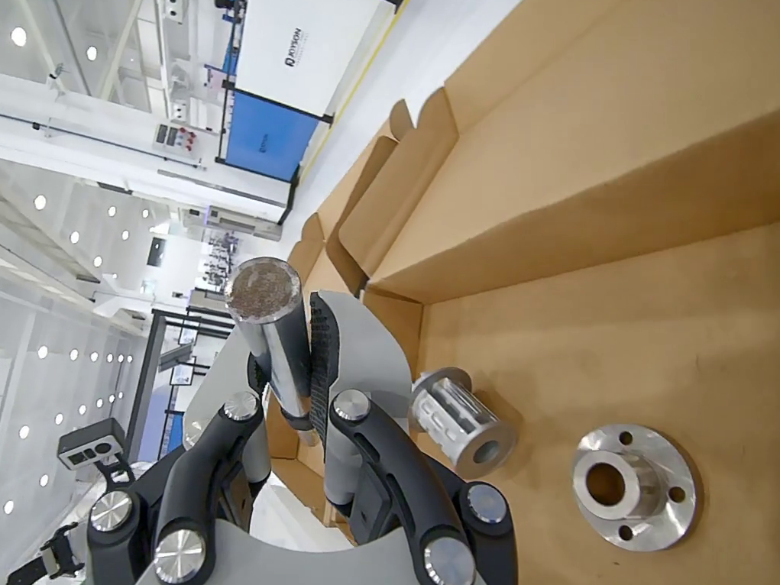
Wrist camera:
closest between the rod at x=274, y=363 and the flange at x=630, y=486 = the rod
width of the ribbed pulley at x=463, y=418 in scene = 4.0 cm
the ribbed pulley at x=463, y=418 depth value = 23.1 cm
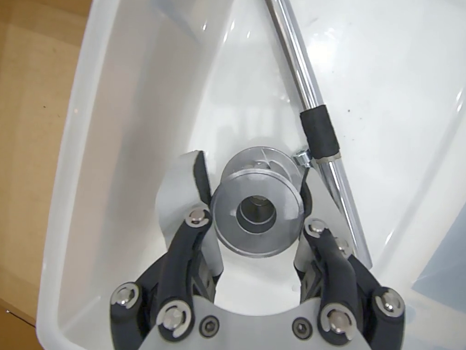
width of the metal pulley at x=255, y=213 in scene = 4.4 cm
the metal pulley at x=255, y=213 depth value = 11.3 cm
